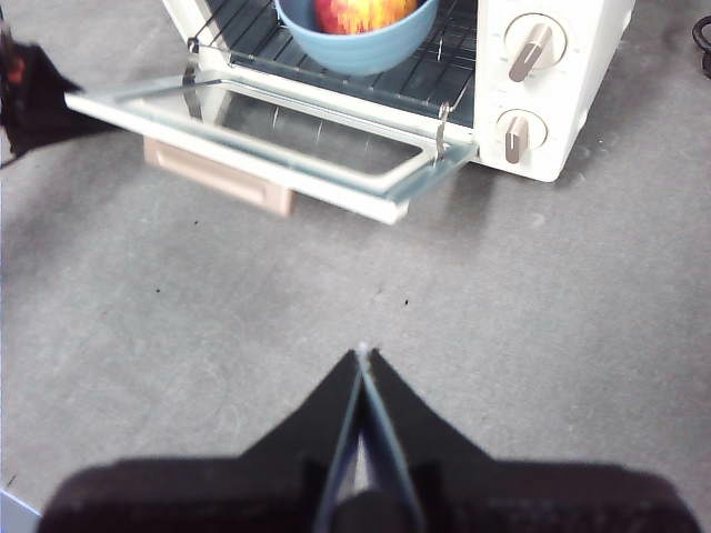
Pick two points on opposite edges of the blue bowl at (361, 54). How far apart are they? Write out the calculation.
True span ≈ 9.2 cm
Edge pixels: (293, 38), (424, 38)
Span in pixels = 424 - 293 = 131 px
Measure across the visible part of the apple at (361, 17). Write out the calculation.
True span ≈ 6.4 cm
Edge pixels: (317, 17), (403, 17)
Span in pixels = 403 - 317 = 86 px
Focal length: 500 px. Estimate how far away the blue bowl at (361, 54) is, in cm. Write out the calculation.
Distance = focal length * true span / span in pixels = 500 * 9.2 / 131 = 35.1 cm
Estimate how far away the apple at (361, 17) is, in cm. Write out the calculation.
Distance = focal length * true span / span in pixels = 500 * 6.4 / 86 = 37.2 cm
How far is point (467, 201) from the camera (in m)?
0.438
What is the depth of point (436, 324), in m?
0.389
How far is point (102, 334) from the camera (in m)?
0.430
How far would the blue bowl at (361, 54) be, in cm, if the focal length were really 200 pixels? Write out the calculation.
Distance = focal length * true span / span in pixels = 200 * 9.2 / 131 = 14.0 cm
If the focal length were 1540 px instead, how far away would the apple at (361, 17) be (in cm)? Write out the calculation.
Distance = focal length * true span / span in pixels = 1540 * 6.4 / 86 = 114.6 cm
